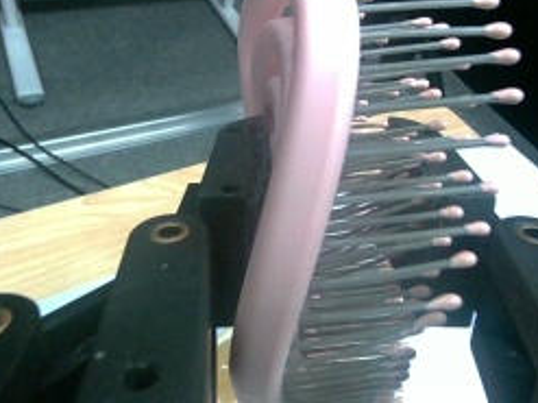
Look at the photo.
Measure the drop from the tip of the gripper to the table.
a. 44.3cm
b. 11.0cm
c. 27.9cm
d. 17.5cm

c.

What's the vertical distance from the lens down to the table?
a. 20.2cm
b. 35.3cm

b.

